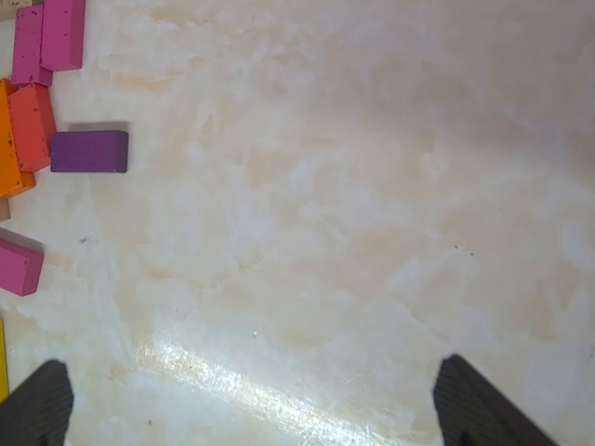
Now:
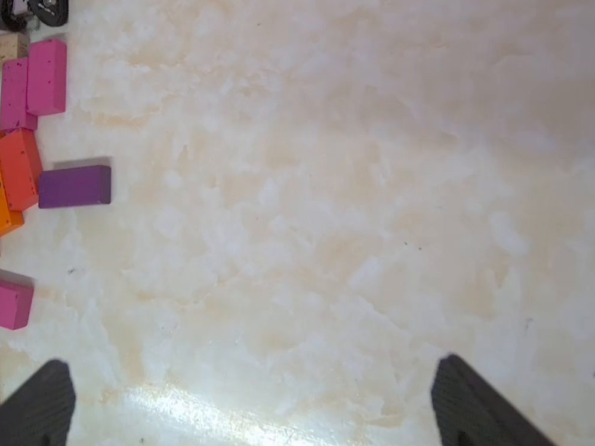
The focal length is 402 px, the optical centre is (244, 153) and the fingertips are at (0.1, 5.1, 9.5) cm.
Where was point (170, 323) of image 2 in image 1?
[185, 306]
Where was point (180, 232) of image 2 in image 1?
[200, 210]
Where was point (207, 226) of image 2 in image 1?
[230, 207]
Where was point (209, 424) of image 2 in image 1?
[220, 415]
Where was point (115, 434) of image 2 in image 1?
[122, 413]
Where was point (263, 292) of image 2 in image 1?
[288, 283]
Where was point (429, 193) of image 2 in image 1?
[489, 192]
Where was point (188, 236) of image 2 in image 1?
[209, 215]
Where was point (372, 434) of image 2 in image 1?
out of view
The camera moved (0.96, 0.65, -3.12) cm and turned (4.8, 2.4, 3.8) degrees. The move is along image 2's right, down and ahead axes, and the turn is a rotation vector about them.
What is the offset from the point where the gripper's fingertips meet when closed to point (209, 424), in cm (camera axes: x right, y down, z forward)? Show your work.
In image 1: (220, 415)
Lens distortion: small
Without the rotation = (220, 415) rotated by (-4.8, -2.4, -3.8) degrees = (221, 468)
Disparity in y = 468 - 424 = 44 px
Pixels from centre = 468 - 153 = 315 px
Depth = (focal length * move down - pixels from centre * move ahead) / disparity = (402 * 0.65 - 315 * (-3.12)) / 44 = (261.3 - (-982.8)) / 44 = 1244.1 / 44 = 28.3 cm
Right of the camera ≈ -2.5 cm
Down from the camera ≈ 17.8 cm
Offset = (right, down, depth) - fingertips = (-2.5, 17.8, 28.3) - (0.1, 5.1, 9.5) = (-2.6, 12.7, 18.8) cm
Would closing now pinch that exact spot? no
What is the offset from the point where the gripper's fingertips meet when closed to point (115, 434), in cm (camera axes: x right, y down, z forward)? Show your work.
In image 1: (122, 413)
Lens distortion: small
Without the rotation = (122, 413) rotated by (-4.8, -2.4, -3.8) degrees = (115, 477)
Disparity in y = 477 - 434 = 43 px
Pixels from centre = 477 - 153 = 324 px
Depth = (focal length * move down - pixels from centre * move ahead) / disparity = (402 * 0.65 - 324 * (-3.12)) / 43 = (261.3 - (-1010.88)) / 43 = 1272.18 / 43 = 29.6 cm
Right of the camera ≈ -9.5 cm
Down from the camera ≈ 19.4 cm
Offset = (right, down, depth) - fingertips = (-9.5, 19.4, 29.6) - (0.1, 5.1, 9.5) = (-9.6, 14.3, 20.1) cm
Would closing now pinch that exact spot? no
